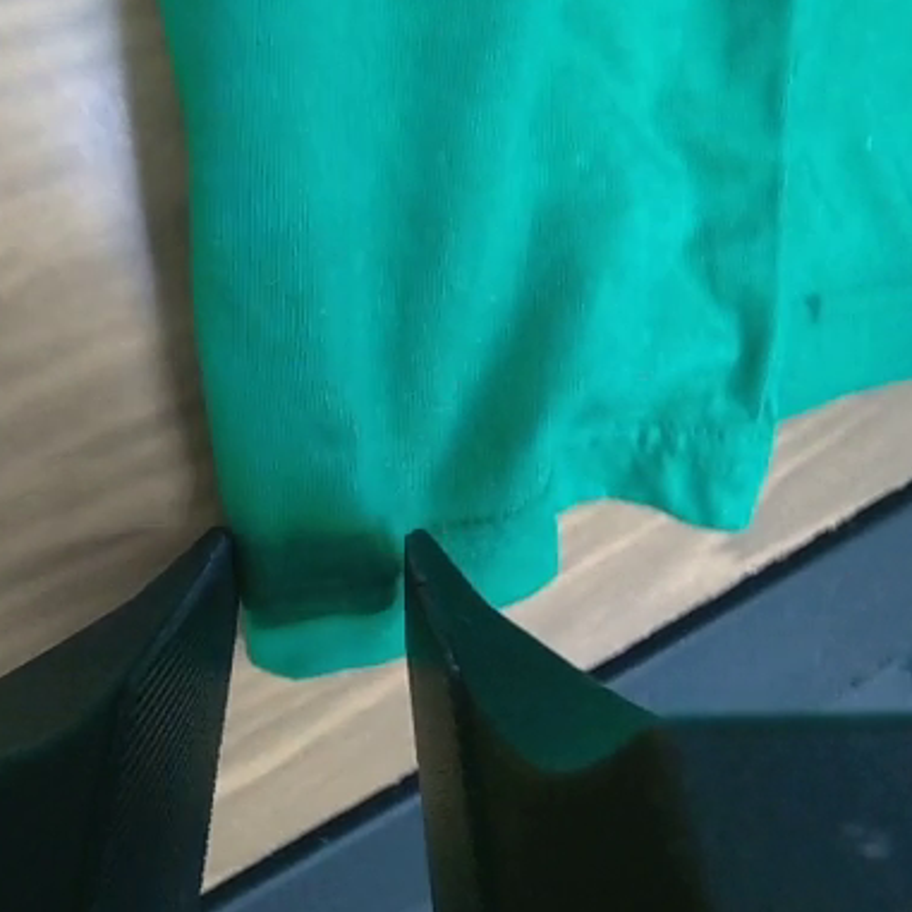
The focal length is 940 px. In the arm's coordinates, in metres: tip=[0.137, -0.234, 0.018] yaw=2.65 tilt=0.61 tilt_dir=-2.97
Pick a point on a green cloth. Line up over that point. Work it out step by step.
Green cloth: at (611, 156)
Going straight down, the gripper lands at: (313, 548)
Gap right in the picture ≈ 0.054 m
Gap up in the picture ≈ 0.055 m
Picture right, in the arm's axes = (cos(yaw), sin(yaw)) = (cos(2.65), sin(2.65)) = (-0.882, 0.472)
Picture up, in the arm's axes = (-sin(yaw), cos(yaw)) = (-0.472, -0.882)
Move = gap right · picture right + gap up · picture up = 0.054 · (-0.882, 0.472) + 0.055 · (-0.472, -0.882) = (-0.074, -0.023) m
New position = tip + move = (0.137, -0.234) + (-0.074, -0.023) = (0.063, -0.257) m
Distance to move = √((-0.074)² + (-0.023)²) = 0.077 m
Lined up before the move (within 0.02 m)? 0.077 ≥ 0.02, so no
